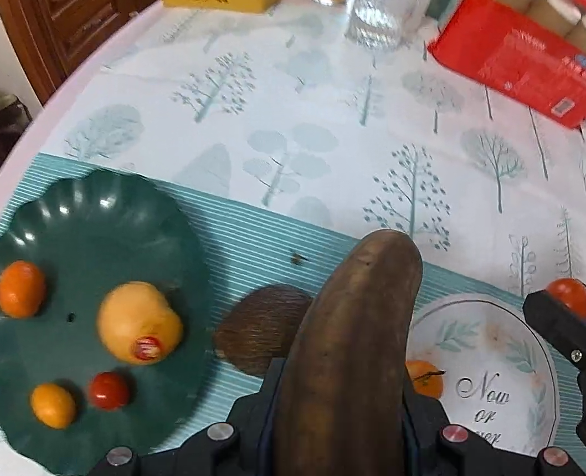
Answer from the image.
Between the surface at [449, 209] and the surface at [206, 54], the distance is 33.6 cm.
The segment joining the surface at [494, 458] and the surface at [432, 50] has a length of 51.4 cm.
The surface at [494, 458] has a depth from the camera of 5.5 cm.
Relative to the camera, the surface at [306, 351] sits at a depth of 8.8 cm.
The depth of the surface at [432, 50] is 41.8 cm.
